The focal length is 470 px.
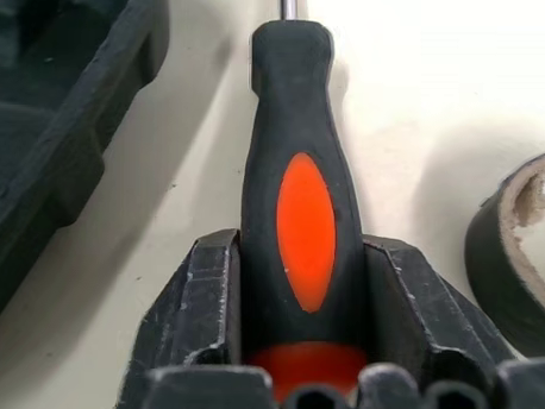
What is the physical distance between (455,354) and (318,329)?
0.027m

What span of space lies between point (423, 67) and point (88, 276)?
109mm

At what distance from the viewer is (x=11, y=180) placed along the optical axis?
84 millimetres

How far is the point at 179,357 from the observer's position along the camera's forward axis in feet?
0.199

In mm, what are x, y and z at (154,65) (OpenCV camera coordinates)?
(-29, -34, 118)

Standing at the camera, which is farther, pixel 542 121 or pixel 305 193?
pixel 542 121

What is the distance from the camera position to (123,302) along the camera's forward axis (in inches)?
3.88

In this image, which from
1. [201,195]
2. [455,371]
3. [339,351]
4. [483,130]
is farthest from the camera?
[483,130]

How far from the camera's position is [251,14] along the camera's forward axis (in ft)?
0.475

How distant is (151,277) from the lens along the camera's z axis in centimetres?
10.1

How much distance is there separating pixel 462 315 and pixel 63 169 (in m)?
0.076

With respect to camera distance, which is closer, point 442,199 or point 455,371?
point 455,371

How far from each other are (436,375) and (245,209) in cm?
5.4

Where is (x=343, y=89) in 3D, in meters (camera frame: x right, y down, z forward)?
(0.020, -0.032, 0.133)

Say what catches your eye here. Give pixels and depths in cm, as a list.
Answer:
- screwdriver (305,188): 10.1 cm

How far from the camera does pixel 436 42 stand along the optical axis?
14.7cm

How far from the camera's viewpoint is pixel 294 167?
10.4 cm

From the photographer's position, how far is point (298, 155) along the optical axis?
0.107 metres
